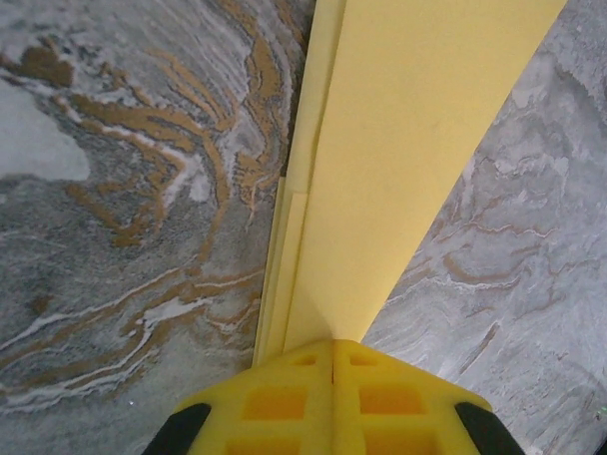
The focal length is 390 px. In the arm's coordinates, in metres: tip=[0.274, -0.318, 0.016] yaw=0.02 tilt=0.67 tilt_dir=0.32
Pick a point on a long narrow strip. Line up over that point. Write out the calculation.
Long narrow strip: at (399, 156)
Spot straight below the gripper: (325, 359)
Offset right in the image ≈ 0.018 m
Offset up in the image ≈ 0.048 m
Image right, in the arm's axes = (cos(yaw), sin(yaw)) = (cos(0.02), sin(0.02)) = (1.000, 0.020)
Image up, in the arm's axes = (-sin(yaw), cos(yaw)) = (-0.020, 1.000)
Move = offset right × image right + offset up × image up = 0.018 × (1.000, 0.020) + 0.048 × (-0.020, 1.000) = (0.017, 0.048) m
Target = tip + move = (0.274, -0.318) + (0.017, 0.048) = (0.291, -0.270) m
Length of the move = √(0.017² + 0.048²) = 0.051 m
Lined up to begin with (within 0.02 m)? 0.051 ≥ 0.02, so no
